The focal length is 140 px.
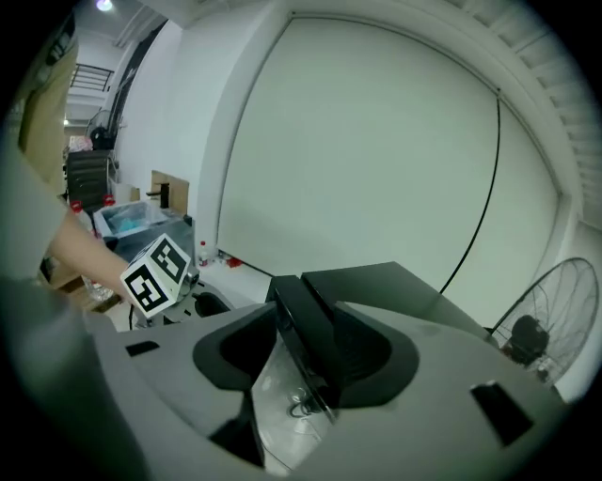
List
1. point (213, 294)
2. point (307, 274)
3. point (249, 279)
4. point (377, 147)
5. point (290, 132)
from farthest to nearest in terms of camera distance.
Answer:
1. point (249, 279)
2. point (290, 132)
3. point (377, 147)
4. point (213, 294)
5. point (307, 274)

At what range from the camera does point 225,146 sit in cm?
75.7

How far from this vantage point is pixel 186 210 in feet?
2.529

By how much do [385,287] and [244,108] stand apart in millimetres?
1192

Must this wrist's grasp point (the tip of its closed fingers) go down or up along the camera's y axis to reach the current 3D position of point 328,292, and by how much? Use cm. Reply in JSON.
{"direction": "down", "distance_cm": 2.2}

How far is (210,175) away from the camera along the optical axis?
755 millimetres

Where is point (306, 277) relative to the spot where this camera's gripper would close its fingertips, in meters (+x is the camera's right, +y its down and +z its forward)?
(0.010, 0.006, 0.087)

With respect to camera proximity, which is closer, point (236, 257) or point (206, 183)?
point (206, 183)

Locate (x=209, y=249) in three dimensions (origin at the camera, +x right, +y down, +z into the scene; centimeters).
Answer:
(-73.0, 11.1, 97.9)

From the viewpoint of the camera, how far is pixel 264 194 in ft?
2.836

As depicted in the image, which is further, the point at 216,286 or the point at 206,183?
the point at 216,286

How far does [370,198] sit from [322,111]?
1.857ft

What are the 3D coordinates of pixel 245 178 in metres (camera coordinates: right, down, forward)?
(-0.387, -0.377, 0.862)

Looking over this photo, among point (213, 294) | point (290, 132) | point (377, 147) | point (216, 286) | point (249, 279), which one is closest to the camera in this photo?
point (213, 294)

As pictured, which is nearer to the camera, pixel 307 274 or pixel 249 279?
pixel 307 274

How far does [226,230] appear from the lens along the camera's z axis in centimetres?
101.5

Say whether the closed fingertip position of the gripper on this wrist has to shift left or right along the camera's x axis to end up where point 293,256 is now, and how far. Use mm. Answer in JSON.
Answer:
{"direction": "left", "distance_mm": 59}

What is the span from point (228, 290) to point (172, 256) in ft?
3.066

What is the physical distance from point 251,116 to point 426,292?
1.201 metres

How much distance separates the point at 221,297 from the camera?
0.233m

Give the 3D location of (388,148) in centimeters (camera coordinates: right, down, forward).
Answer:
(45.6, -46.4, 63.0)

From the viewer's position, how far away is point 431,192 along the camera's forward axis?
630 mm

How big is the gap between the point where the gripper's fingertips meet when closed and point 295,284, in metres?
0.067

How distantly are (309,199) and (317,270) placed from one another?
45.4cm

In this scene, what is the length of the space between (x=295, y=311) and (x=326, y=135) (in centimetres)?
84.3

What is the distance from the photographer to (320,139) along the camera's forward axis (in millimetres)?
700

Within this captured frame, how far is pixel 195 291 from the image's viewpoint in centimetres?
19.3
